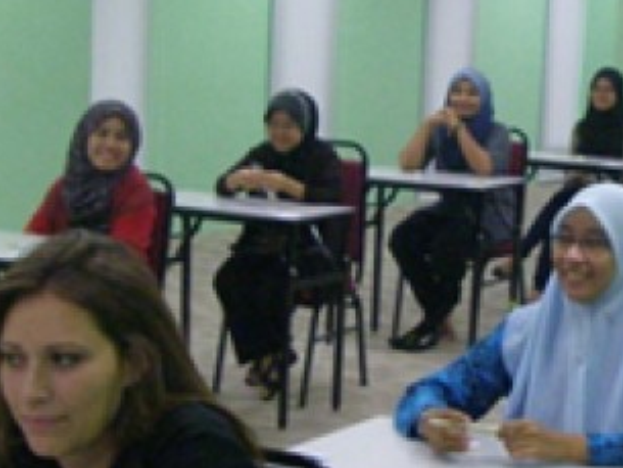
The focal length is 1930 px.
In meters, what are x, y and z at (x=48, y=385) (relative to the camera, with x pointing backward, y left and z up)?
(-2.05, 0.27, -0.16)

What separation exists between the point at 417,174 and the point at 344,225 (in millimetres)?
1194

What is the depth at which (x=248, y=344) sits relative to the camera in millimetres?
6610

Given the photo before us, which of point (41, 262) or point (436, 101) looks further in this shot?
point (436, 101)

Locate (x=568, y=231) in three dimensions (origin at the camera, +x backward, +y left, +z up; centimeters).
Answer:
(-324, -43, 0)

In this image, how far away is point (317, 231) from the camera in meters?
6.55

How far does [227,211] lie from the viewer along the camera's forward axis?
6.23 m

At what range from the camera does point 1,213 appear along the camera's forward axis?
30.6ft

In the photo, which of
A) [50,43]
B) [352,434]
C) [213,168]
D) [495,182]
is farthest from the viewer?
[213,168]

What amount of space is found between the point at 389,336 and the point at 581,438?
4.99 meters

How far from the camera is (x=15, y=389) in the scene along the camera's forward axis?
2067 millimetres

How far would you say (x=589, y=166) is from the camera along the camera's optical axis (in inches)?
344

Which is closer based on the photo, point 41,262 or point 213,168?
point 41,262

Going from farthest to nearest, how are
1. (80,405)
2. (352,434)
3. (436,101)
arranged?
(436,101) → (352,434) → (80,405)

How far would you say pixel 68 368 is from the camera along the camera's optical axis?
2064 mm

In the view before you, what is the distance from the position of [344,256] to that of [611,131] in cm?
325

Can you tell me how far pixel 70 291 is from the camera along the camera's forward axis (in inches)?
81.2

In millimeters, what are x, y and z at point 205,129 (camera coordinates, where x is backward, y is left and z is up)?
(-11191, 604, 596)

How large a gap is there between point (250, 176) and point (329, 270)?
430 mm

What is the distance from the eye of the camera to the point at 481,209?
304 inches

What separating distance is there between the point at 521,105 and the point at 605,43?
5.20ft

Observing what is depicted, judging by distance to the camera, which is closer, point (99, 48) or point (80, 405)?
point (80, 405)

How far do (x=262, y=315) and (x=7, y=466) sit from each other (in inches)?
173
